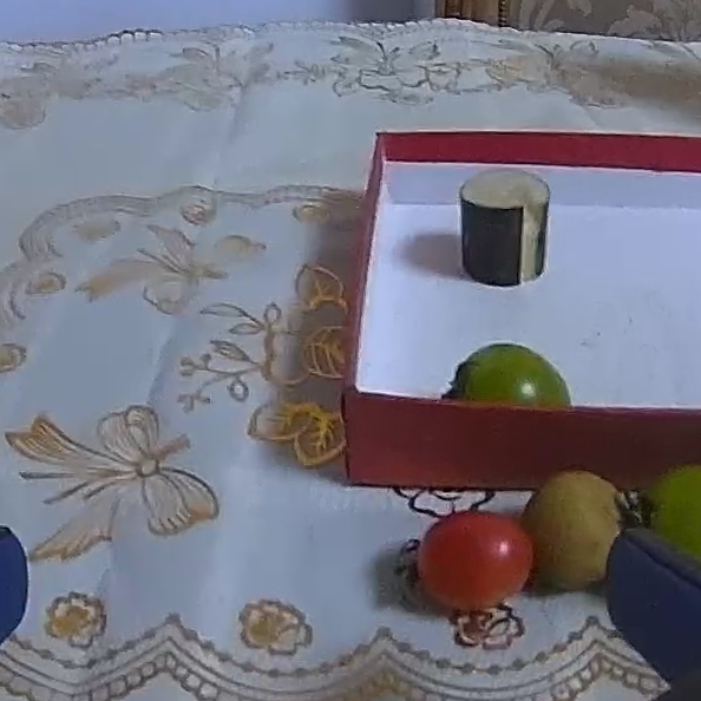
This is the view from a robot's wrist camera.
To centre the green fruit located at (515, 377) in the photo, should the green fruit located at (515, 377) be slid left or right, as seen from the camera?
left
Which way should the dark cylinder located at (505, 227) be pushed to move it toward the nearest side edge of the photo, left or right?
right
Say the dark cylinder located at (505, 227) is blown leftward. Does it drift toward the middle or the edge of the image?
the middle
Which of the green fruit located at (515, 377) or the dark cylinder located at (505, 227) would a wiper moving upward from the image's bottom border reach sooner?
the green fruit
